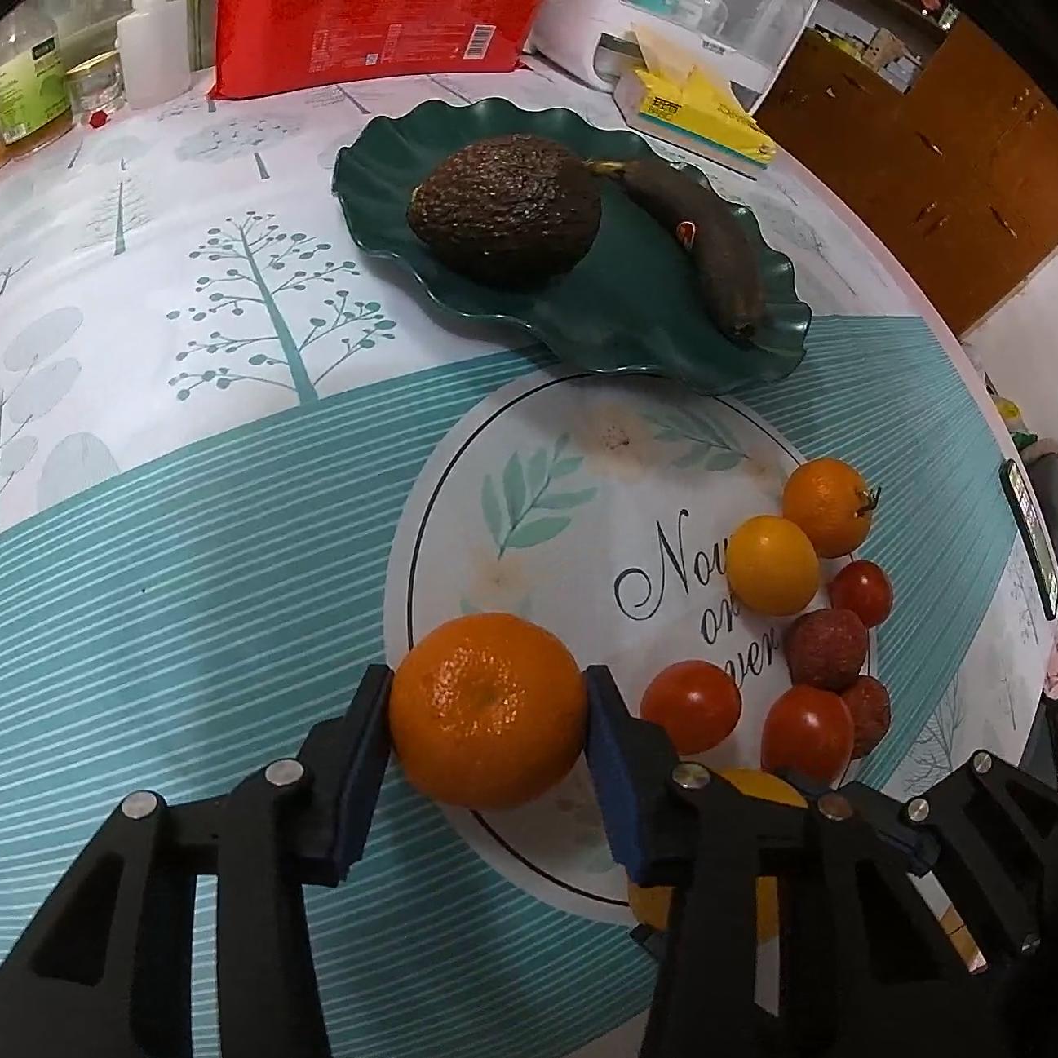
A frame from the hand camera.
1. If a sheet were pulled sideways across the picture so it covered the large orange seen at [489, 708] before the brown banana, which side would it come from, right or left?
left
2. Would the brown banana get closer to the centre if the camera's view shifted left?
no
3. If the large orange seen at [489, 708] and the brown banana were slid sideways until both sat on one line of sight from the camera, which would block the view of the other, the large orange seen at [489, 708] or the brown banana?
the large orange
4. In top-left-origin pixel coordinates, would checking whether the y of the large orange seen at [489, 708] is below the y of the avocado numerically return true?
no
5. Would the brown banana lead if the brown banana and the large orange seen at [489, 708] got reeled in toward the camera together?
no
